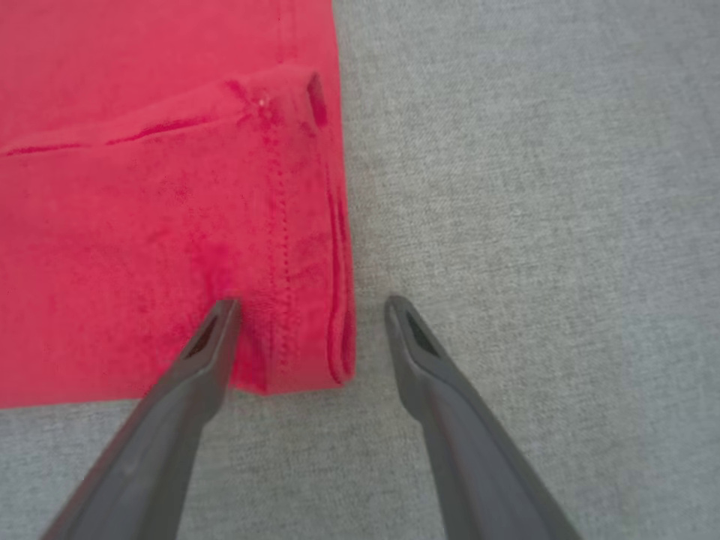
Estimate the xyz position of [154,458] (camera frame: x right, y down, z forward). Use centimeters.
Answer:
(-3.6, 3.3, 5.8)

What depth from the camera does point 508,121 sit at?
0.395ft

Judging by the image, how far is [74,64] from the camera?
11.7 centimetres

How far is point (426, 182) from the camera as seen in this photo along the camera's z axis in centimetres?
11.4

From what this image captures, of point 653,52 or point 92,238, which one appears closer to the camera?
point 92,238

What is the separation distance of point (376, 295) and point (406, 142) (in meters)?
0.048

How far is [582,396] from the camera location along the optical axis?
0.347ft

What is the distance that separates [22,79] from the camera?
11.4cm

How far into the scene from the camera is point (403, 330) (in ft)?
0.305

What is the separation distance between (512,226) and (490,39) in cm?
6.4

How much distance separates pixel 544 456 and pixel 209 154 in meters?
0.129

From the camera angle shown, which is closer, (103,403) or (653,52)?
(103,403)

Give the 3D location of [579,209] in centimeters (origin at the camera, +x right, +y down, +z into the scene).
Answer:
(6.5, -1.8, 11.6)

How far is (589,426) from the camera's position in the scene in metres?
0.105

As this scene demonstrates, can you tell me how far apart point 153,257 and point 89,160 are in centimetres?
3.5

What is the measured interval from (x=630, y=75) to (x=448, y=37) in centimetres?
6.0

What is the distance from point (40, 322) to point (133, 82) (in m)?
0.082

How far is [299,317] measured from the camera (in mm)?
101

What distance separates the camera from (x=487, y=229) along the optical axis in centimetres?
11.2

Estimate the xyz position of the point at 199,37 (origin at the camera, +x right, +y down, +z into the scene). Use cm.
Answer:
(-5.3, -7.7, 12.2)
